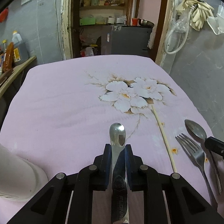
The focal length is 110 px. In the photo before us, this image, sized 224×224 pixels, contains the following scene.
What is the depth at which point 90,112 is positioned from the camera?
0.581ft

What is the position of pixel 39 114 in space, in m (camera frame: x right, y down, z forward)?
(-0.139, 0.002, 0.169)

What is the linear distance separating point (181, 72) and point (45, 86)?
2.842 ft

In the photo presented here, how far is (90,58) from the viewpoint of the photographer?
0.328m

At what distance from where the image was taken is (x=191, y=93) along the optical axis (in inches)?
23.81

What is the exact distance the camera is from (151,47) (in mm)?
909

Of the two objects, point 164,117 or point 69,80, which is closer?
point 164,117

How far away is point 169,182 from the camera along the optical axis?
57mm

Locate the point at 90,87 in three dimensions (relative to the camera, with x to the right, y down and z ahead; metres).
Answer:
(-0.047, -0.053, 0.226)

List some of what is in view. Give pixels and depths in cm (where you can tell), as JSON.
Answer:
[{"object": "white cylindrical holder", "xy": [3, 169]}, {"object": "flat steel knife", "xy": [117, 132]}, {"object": "pink floral cloth", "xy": [58, 106], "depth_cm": 18.4}]

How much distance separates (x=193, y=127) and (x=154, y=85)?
0.462ft

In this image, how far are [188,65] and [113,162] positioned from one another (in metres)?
0.830

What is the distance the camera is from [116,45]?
3.003 ft

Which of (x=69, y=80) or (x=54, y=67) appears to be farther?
(x=54, y=67)

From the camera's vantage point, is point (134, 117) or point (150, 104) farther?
point (150, 104)

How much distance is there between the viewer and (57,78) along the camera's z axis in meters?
0.251

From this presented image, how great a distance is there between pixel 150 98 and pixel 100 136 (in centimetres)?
13.1

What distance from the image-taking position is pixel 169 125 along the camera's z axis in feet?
0.522
